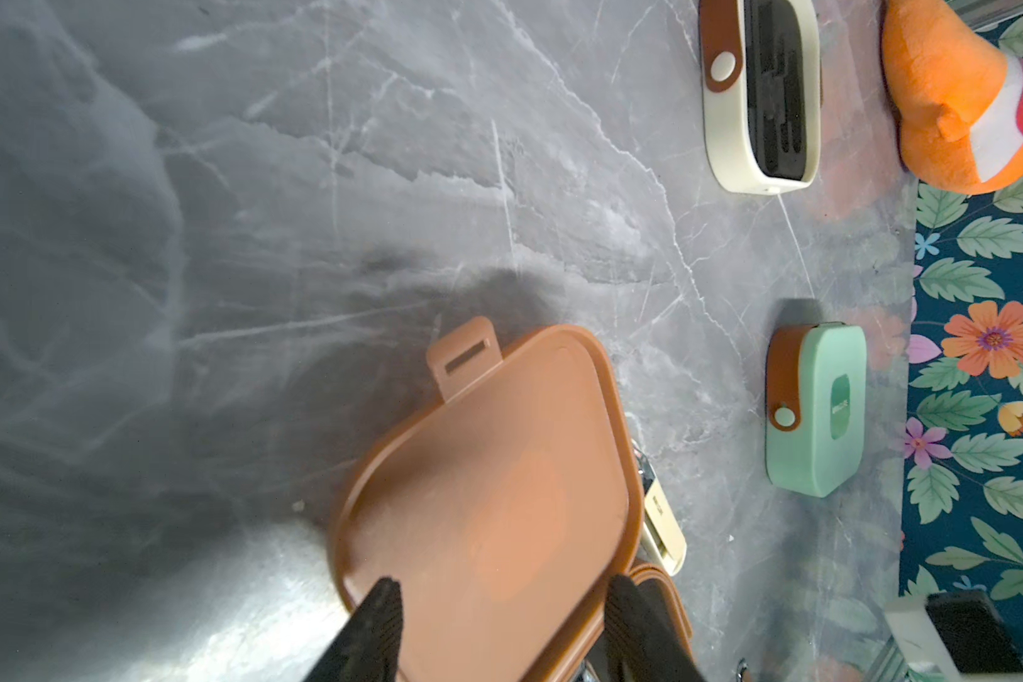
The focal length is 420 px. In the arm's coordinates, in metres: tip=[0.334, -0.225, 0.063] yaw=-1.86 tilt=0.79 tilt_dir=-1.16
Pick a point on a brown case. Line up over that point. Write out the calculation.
Brown case: pixel (497, 500)
Spot straight below the gripper: (444, 548)
Gap right in the picture ≈ 0.018 m
Gap up in the picture ≈ 0.010 m
Picture right, in the arm's axes = (cos(yaw), sin(yaw)) = (cos(-1.86), sin(-1.86)) = (-0.285, -0.958)
Picture up, in the arm's axes = (-sin(yaw), cos(yaw)) = (0.958, -0.285)
Move = gap right × picture right + gap up × picture up = 0.018 × (-0.285, -0.958) + 0.010 × (0.958, -0.285) = (0.004, -0.020) m
Goal = tip + move = (0.334, -0.225) + (0.004, -0.020) = (0.338, -0.245) m
Length of the move = √(0.004² + (-0.020)²) = 0.02040 m
Already lined up (within 0.02 m)? 0.02040 ≥ 0.02, so no
